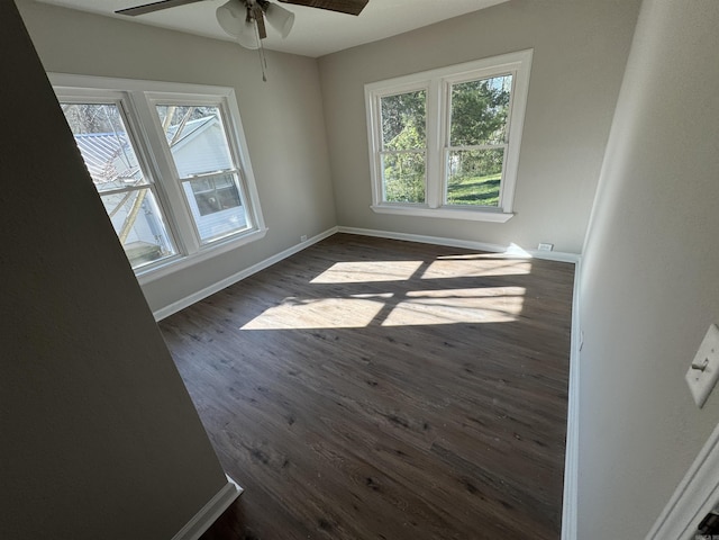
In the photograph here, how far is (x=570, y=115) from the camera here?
280cm

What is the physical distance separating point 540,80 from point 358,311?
2.82 m

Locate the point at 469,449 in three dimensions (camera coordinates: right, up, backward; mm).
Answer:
(560, -917, -1500)

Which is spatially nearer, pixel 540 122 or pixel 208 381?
pixel 208 381

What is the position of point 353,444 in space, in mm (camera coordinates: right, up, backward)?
(-33, -936, -1570)

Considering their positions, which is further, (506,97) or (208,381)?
(506,97)

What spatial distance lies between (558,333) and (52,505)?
2.80 metres

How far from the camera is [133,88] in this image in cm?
248

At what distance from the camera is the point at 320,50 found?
368 centimetres

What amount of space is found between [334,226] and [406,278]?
2156 mm

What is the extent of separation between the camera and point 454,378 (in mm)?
1931

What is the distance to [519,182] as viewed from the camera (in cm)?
328

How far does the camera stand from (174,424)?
113 cm

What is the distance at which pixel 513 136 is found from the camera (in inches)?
123

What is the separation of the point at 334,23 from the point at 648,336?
3.46 meters

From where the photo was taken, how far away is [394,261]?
12.1 feet

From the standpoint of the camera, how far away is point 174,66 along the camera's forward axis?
272 centimetres

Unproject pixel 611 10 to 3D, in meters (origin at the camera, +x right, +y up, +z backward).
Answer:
(2.06, 2.11, -2.39)

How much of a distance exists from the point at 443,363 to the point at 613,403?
116 cm

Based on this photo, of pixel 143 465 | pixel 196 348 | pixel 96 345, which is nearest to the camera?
pixel 96 345

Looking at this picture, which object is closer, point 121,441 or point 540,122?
point 121,441

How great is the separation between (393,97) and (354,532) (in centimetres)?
419

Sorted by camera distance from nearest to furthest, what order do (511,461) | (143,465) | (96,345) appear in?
(96,345) < (143,465) < (511,461)
